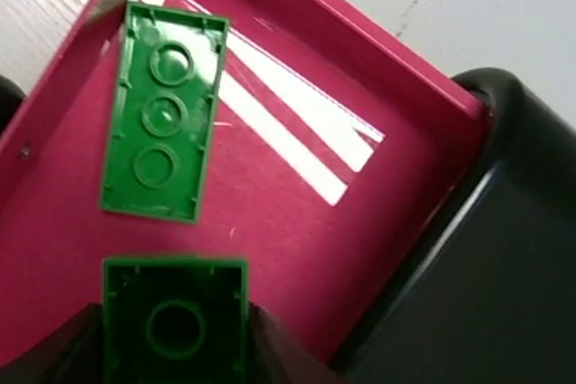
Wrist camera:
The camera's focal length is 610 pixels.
Question: How much left-right adjustment before the fingers are lined up with the lime-green lego at pixel 172,62?
Answer: left by 0.1 inches

Question: How far does the TCP still need to travel forward to reach the level of the lime-green lego at pixel 172,62?
Answer: ~3.0 inches

